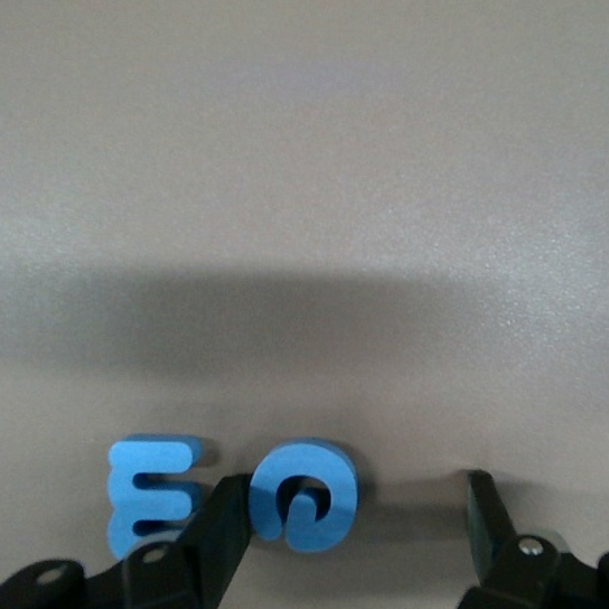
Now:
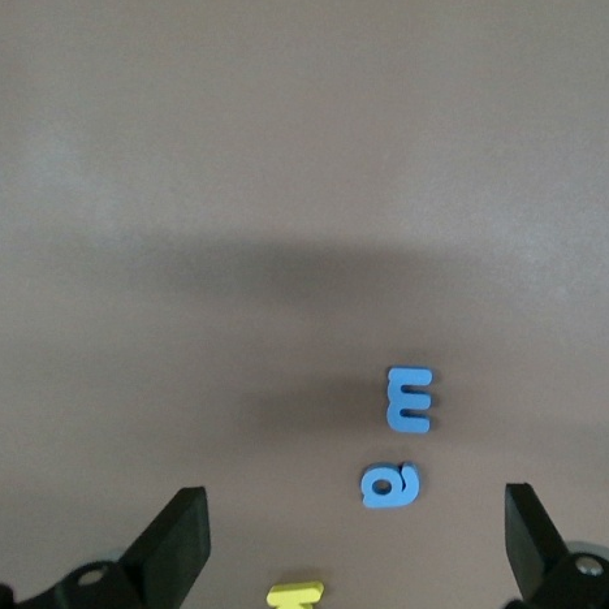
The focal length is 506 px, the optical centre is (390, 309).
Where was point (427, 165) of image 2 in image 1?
[181, 64]
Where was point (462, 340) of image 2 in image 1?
[254, 383]
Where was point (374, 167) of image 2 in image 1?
[83, 65]
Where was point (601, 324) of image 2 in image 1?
[504, 348]
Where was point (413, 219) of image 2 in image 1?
[157, 160]
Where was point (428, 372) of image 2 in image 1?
[185, 448]
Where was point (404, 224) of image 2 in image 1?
[140, 170]
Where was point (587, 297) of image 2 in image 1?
[476, 298]
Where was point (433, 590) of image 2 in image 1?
out of view
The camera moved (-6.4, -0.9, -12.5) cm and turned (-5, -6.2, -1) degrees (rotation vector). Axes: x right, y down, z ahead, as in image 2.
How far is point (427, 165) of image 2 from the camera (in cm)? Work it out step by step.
Match in image 1: (181, 64)
Lens distortion: small
With the camera's turn undone = (181, 64) rotated by (5, 6.2, 1) degrees = (239, 14)
Disparity in x = 239 − 427 = -188 px
Pixels from centre = 239 − 390 = -151 px
Depth = (focal length × move right − pixels from centre × move ahead) / disparity = (506 × (-6.4) − (-151) × (-12.5)) / (-188) = (-3238.4 − 1887.5) / (-188) = -5125.9 / (-188) = 27.3 cm
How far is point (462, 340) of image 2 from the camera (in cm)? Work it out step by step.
Match in image 1: (254, 383)
Lens distortion: small
With the camera's turn undone = (254, 383) rotated by (5, 6.2, 1) degrees = (311, 335)
Disparity in x = 311 − 462 = -151 px
Pixels from centre = 311 − 390 = -79 px
Depth = (focal length × move right − pixels from centre × move ahead) / disparity = (506 × (-6.4) − (-79) × (-12.5)) / (-151) = (-3238.4 − 987.5) / (-151) = -4225.9 / (-151) = 28.0 cm
